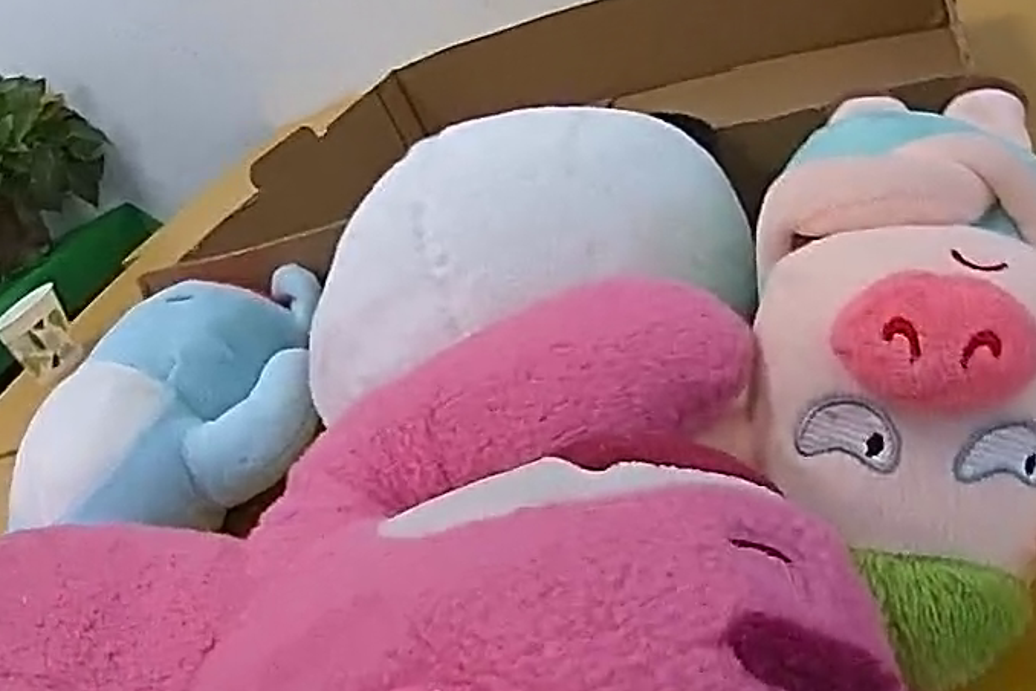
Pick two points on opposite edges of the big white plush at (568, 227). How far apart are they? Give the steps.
Physical size ≈ 13.3 cm
Edge pixels: (324, 292), (730, 185)
Size in the image = √((730 - 324)² + (292 - 185)²) = 420 px
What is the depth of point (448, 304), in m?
0.254
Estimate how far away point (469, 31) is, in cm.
112.4
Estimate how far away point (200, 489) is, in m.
0.333
